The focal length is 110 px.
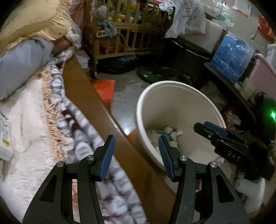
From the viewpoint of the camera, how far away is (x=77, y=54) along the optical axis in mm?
847

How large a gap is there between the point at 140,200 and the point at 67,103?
0.203 metres

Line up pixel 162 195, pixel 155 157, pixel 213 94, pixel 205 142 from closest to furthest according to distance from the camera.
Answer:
pixel 162 195, pixel 155 157, pixel 205 142, pixel 213 94

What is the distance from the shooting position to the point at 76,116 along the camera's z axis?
15.6cm

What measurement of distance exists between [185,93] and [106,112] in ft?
0.828

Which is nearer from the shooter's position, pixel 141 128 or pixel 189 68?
pixel 141 128

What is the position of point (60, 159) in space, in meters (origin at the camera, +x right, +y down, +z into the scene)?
(-0.106, 0.066, 0.111)

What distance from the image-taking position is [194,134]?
350mm

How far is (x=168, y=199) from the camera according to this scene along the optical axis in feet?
0.368

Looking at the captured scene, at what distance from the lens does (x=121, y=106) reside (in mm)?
807

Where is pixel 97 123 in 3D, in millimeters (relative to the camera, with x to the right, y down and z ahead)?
(-67, 19, 175)

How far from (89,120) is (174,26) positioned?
2.911ft

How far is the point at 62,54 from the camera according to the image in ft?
0.856

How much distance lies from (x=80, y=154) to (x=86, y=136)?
0.030 m

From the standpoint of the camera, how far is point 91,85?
235mm

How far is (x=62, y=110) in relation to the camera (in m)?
0.164

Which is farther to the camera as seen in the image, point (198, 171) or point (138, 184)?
point (138, 184)

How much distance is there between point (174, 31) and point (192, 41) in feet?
0.972

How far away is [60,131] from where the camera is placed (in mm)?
141

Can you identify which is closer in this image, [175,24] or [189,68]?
[175,24]

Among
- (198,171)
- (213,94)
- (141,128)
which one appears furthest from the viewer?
(213,94)

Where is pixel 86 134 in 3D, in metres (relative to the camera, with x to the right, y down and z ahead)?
(-0.074, 0.032, 0.142)

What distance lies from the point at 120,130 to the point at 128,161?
0.057m
